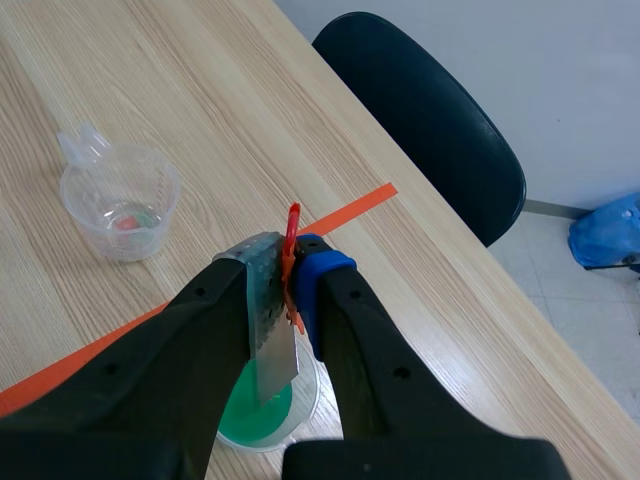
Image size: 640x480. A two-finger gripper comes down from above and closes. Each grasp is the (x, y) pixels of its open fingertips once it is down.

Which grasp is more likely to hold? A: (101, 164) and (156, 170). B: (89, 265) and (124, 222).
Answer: B

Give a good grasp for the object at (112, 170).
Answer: [[142, 202], [200, 207]]

